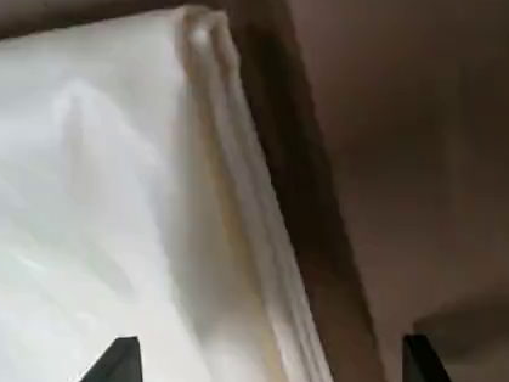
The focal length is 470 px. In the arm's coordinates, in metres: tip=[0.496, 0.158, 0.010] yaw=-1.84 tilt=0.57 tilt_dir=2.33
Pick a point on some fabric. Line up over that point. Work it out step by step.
Fabric: at (94, 204)
Where the gripper would land: (275, 341)
Offset right in the image: about -0.056 m
Offset up in the image: about 0.046 m
Image right, in the arm's axes = (cos(yaw), sin(yaw)) = (cos(-1.84), sin(-1.84)) = (-0.266, -0.964)
Image up, in the arm's axes = (-sin(yaw), cos(yaw)) = (0.964, -0.266)
Move = offset right * image right + offset up * image up = -0.056 * (-0.266, -0.964) + 0.046 * (0.964, -0.266) = (0.059, 0.042) m
Target = tip + move = (0.496, 0.158) + (0.059, 0.042) = (0.555, 0.200) m
Distance to move = sqrt(0.059^2 + 0.042^2) = 0.072 m
Lined up already (within 0.02 m)? 0.072 >= 0.02, so no
